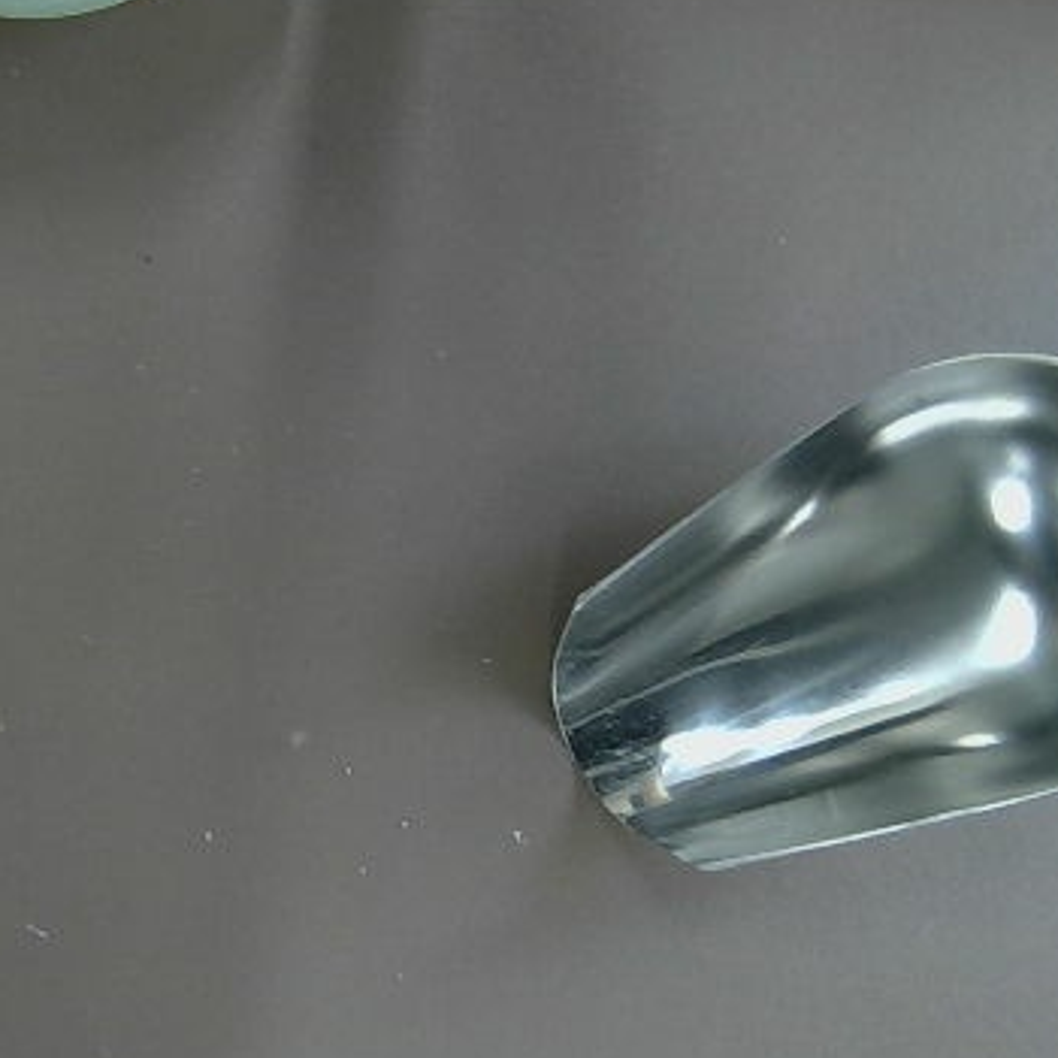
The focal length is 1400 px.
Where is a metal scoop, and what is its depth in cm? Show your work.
Position in the image: (908, 618)
Edge pixels: (887, 386), (984, 810)
Span in the image = √((984 - 887)² + (810 - 386)²) = 435 px
Actual span ≈ 10.0 cm
Depth = focal length × actual span / span in the image = 1400 × 10.0 / 435 = 32.2 cm
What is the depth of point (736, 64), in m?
0.359
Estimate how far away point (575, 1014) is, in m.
0.338
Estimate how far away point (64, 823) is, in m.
0.342
